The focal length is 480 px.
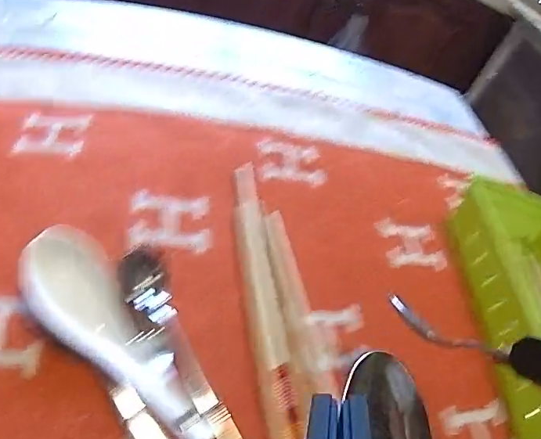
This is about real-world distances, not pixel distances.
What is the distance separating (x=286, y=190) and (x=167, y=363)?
159mm

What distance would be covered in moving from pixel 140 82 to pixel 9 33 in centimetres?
15.2

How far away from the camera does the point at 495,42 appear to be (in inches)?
39.86

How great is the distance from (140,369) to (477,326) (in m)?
0.223

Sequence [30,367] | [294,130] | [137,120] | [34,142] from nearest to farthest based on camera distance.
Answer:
[30,367]
[34,142]
[137,120]
[294,130]

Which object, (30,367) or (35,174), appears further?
(35,174)

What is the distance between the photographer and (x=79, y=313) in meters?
0.206

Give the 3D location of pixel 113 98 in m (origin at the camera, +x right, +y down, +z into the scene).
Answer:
(-0.119, -0.092, 0.344)

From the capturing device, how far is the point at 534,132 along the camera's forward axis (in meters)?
0.877

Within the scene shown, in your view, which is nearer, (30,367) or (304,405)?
(30,367)

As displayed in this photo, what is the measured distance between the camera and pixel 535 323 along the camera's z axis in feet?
0.838

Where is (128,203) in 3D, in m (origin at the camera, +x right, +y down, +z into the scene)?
(-0.085, -0.011, 0.279)

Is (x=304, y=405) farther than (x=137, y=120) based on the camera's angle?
No

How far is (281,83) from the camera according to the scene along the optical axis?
445mm

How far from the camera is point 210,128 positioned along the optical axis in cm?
35.4

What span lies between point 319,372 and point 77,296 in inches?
5.00

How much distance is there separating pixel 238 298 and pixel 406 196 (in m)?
0.186

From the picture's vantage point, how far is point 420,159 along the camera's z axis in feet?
1.406

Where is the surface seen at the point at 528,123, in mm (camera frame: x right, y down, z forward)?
(530, -216, 893)

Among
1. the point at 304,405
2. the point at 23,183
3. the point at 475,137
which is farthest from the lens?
the point at 475,137

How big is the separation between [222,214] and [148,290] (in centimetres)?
8.0

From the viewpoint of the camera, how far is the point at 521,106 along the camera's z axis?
91.5cm

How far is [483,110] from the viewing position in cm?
102.9
